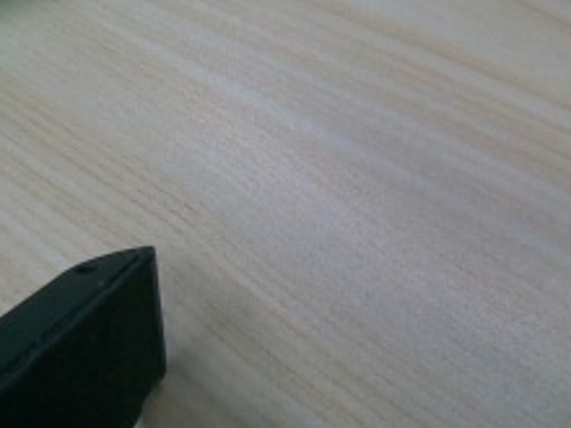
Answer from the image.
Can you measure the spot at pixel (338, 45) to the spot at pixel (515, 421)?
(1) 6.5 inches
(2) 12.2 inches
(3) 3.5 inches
(3) 3.5 inches
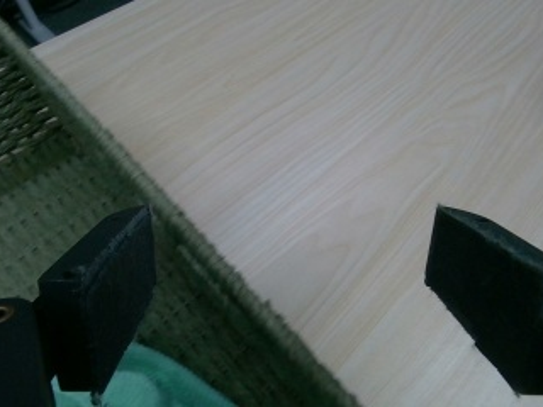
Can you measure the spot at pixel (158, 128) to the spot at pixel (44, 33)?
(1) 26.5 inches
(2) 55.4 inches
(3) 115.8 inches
(2) 55.4 inches
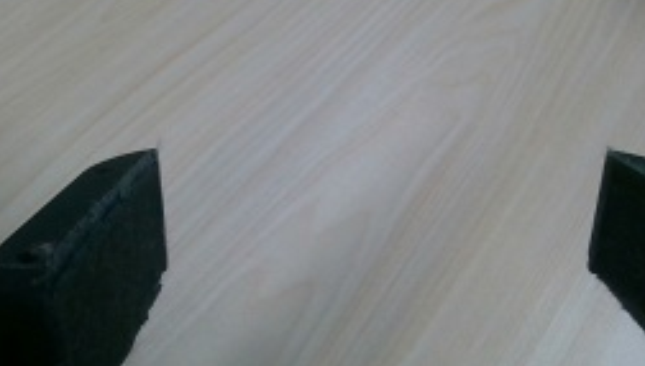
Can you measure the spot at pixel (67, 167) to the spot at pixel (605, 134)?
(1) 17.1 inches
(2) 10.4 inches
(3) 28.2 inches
(2) 10.4 inches
